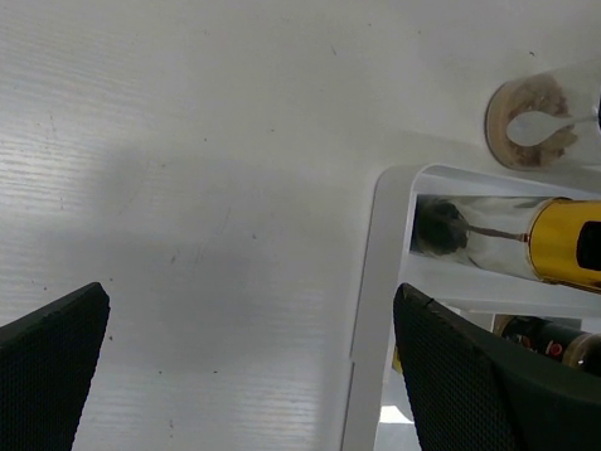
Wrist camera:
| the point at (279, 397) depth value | 32 cm |
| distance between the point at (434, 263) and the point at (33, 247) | 26 cm |
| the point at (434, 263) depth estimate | 35 cm |
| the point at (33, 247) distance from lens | 26 cm |
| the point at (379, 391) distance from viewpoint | 30 cm |
